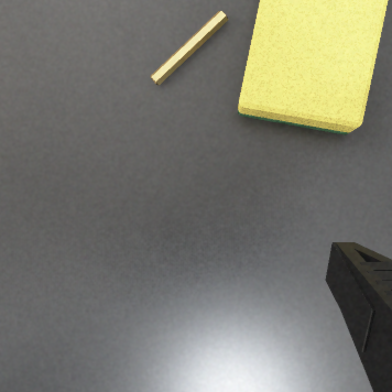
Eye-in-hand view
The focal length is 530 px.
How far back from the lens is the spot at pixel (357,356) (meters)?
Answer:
0.277
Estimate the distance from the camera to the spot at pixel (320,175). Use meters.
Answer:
0.282
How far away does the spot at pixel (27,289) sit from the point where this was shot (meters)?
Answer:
0.286
